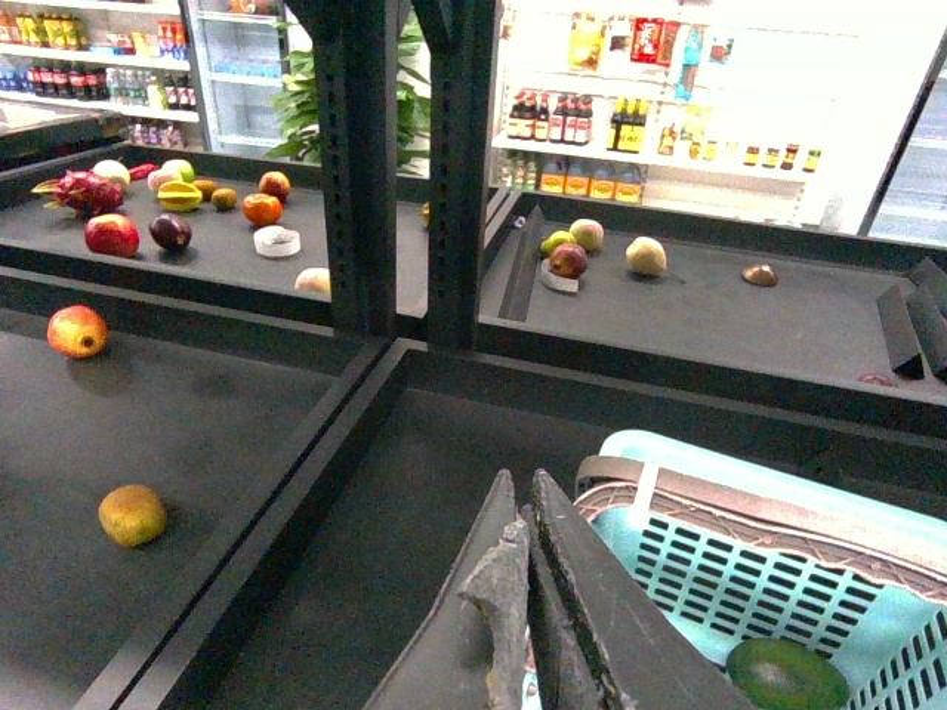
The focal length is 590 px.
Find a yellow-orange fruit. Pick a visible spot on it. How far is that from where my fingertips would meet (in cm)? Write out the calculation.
Where the fingertips would meet: pixel (524, 487), depth: about 10.2 cm
Yellow-orange fruit: pixel (130, 515), depth: about 60.5 cm
Ahead = object depth - fingertip depth = 60.5 - 10.2 = 50.3 cm
Right of the fingertips: about -36.1 cm
Down from the fingertips: about 13.6 cm
Total distance = sqrt(ahead^2 + right^2 + down^2) = sqrt(50.3^2 + (-36.1)^2 + 13.6^2) = 63.4 cm
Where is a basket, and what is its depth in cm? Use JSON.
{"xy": [770, 593], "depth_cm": 50.5}
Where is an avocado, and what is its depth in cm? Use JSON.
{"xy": [784, 673], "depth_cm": 48.4}
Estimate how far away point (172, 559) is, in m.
0.603
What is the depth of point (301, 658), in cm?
52.7
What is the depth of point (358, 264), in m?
0.838
